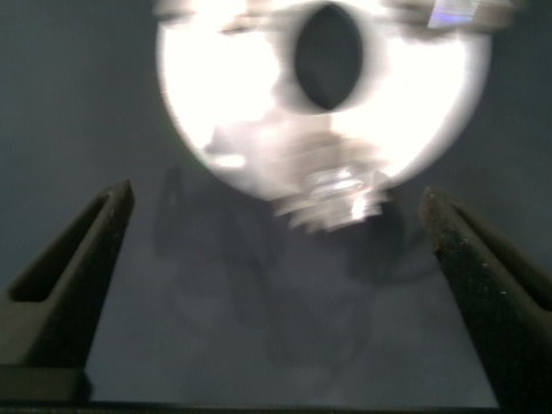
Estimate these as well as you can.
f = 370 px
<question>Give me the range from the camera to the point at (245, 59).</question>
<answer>About 17.2 cm</answer>
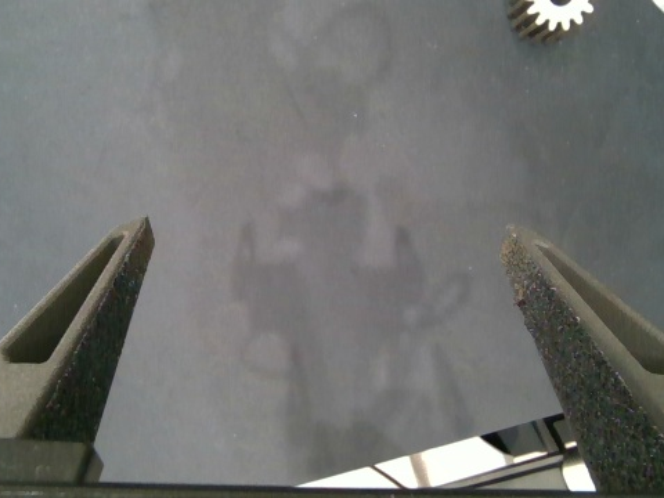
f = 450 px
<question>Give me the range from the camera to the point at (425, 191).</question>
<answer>About 31.6 cm</answer>
